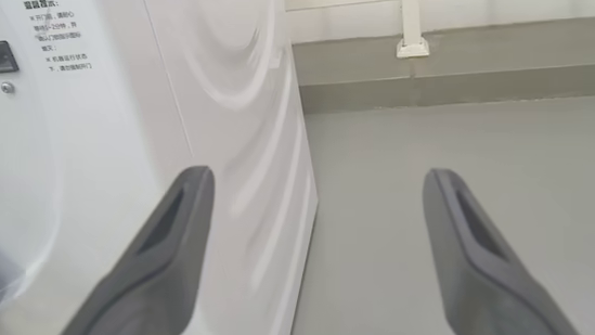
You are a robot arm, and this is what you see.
What's the range from the camera to pixel column 392, row 38? A rough figure will do. Reply in plain English.
I'd say 1366 millimeters.

Say the depth of pixel column 261, row 166. A rough figure will do. Reply in plain English.
About 616 millimeters.

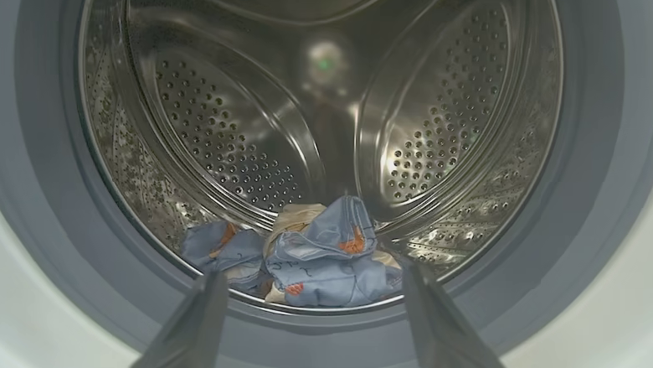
What's the range from the camera to pixel column 547, row 349? A rough figure will do. Reply in plain English.
I'd say 253 millimeters.

Say the depth of pixel column 237, row 97. A rough figure will do. Reply in plain English.
About 567 millimeters.

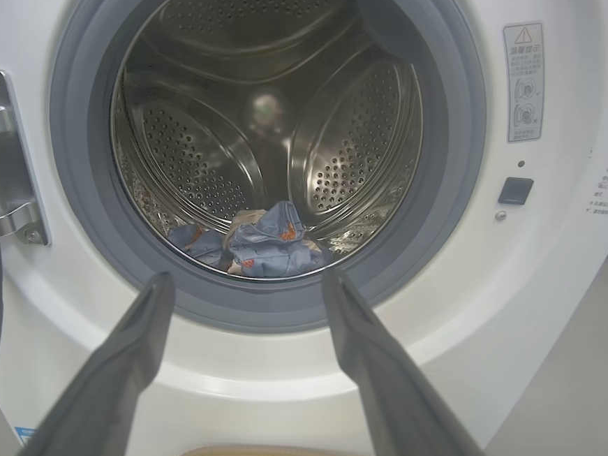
What's the range from the camera to pixel column 389, row 15? A rough figure will do. Reply in plain English.
I'd say 258 millimeters.

Say the depth of pixel column 508, row 133. A rough figure will do. Reply in plain English.
About 288 millimeters.

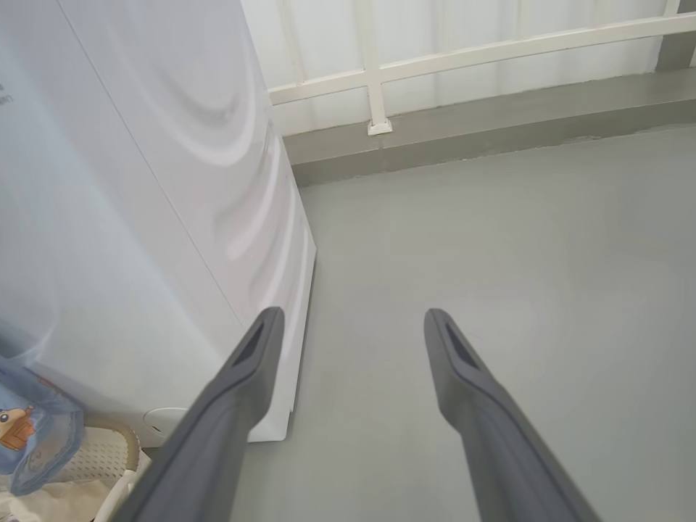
What's the range from the camera to pixel column 390, row 72? A rough figure will do. Reply in plain English.
I'd say 1065 millimeters.

Say the depth of pixel column 226, row 191. A rough figure will do. Reply in plain English.
About 410 millimeters.

